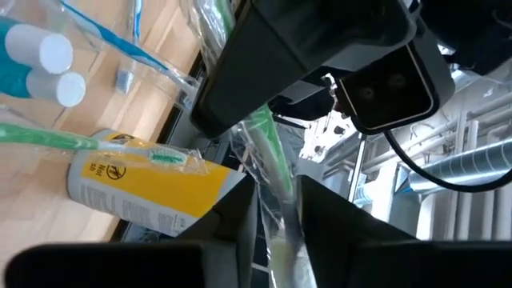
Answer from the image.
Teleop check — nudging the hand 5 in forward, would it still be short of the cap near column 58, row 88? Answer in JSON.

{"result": false}

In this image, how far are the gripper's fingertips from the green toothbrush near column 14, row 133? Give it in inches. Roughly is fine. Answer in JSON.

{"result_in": 7}

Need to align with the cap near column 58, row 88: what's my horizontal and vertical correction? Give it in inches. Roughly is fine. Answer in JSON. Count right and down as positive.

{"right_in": -5, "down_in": -1}

